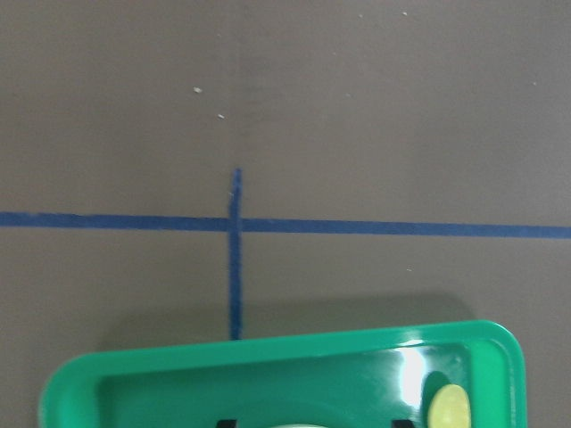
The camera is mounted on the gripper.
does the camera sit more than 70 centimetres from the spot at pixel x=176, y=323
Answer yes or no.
No

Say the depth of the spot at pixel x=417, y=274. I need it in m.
I'd say 0.321 metres.

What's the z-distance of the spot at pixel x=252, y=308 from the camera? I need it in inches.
It's roughly 11.8 inches from the lens.

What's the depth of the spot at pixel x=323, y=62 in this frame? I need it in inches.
I'd say 12.0 inches.

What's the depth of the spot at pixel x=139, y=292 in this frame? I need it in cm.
Approximately 28.8 centimetres.

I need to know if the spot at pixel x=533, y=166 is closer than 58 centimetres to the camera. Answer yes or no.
Yes

